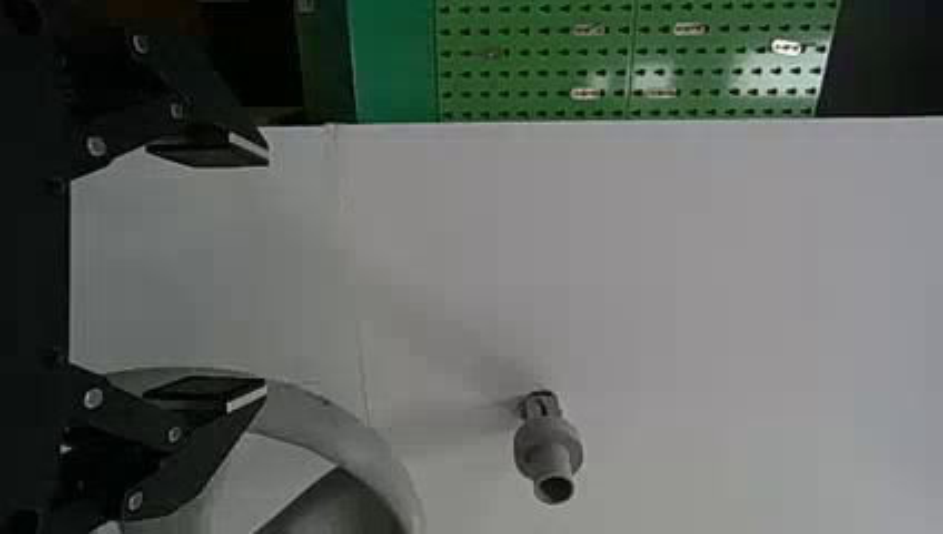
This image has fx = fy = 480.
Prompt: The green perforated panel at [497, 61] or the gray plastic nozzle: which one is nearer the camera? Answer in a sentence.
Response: Looking at the green perforated panel at [497, 61] and the gray plastic nozzle, what sits nearer the lens is the gray plastic nozzle.

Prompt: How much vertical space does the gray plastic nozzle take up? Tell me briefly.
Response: The gray plastic nozzle stands 116 mm high.

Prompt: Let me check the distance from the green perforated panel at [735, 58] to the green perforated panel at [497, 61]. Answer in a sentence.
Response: A string stretched from the green perforated panel at [735, 58] to the green perforated panel at [497, 61] would measure 382 mm.

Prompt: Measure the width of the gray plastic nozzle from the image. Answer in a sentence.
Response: To fit around the gray plastic nozzle, the fingers should spread 64 mm.

